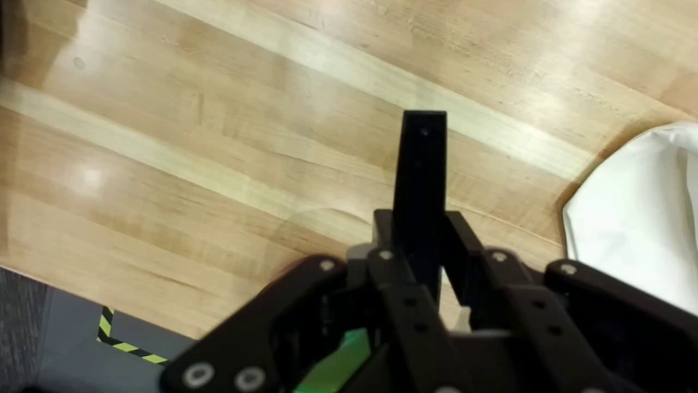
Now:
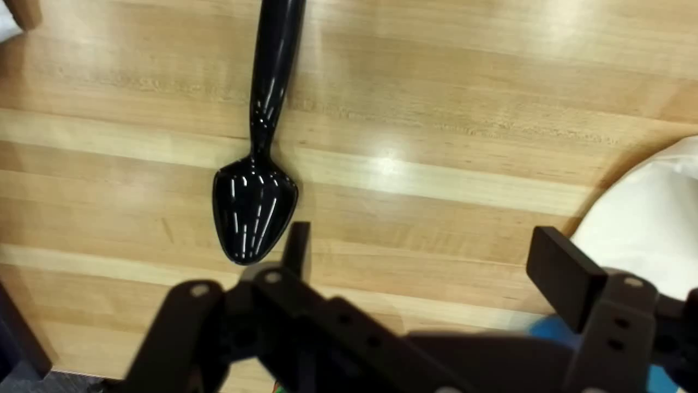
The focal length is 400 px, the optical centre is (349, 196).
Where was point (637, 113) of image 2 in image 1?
[644, 90]
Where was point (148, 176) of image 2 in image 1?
[207, 43]
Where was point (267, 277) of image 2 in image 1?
on the gripper
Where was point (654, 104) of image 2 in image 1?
[658, 85]
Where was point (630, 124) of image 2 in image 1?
[636, 99]
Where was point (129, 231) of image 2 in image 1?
[161, 101]
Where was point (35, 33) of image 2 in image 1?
out of view
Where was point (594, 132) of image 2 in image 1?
[607, 100]
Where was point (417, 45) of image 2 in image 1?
out of view
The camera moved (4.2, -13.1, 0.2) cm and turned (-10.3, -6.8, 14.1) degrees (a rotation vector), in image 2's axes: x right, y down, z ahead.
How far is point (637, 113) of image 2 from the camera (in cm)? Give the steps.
In image 1: (644, 90)
Lens distortion: small
Corrected for the turn = (644, 90) rotated by (10.3, 6.8, -14.1) degrees = (704, -99)
Disparity in y = -99 − 113 = -212 px
Pixels from centre = -99 − 196 = -295 px
Depth = (focal length × move down − pixels from centre × move ahead) ÷ disparity = (400 × (-13.1) − (-295) × 0.2) ÷ (-212) = (-5240 − (-59)) ÷ (-212) = -5181 ÷ (-212) = 24.4 cm
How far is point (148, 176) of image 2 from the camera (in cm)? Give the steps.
In image 1: (207, 43)
Lens distortion: small
Corrected for the turn = (207, 43) rotated by (10.3, 6.8, -14.1) degrees = (206, -1)
Disparity in y = -1 − 176 = -177 px
Pixels from centre = -1 − 196 = -197 px
Depth = (focal length × move down − pixels from centre × move ahead) ÷ disparity = (400 × (-13.1) − (-197) × 0.2) ÷ (-177) = (-5240 − (-39.4)) ÷ (-177) = -5200.6 ÷ (-177) = 29.4 cm
